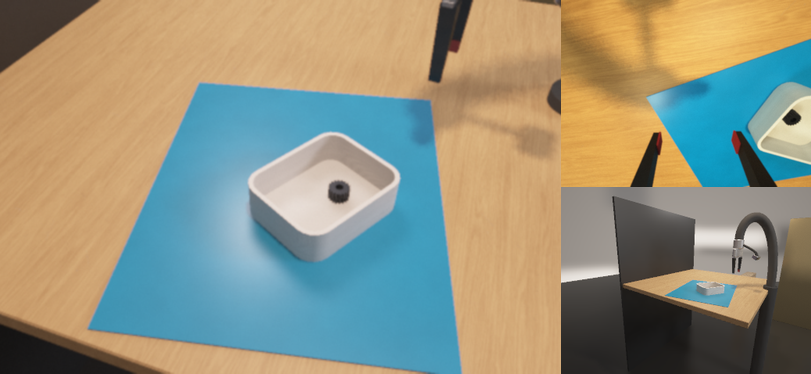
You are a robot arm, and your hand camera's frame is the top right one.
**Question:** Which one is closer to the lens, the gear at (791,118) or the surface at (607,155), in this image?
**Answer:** gear at (791,118)

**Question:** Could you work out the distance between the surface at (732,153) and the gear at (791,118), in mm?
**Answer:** 144

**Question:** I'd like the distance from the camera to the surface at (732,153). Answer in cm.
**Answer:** 31.9

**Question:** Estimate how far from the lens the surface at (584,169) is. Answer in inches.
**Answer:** 14.4

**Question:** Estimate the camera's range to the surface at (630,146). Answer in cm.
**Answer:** 31.7

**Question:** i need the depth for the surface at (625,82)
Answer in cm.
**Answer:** 23.6

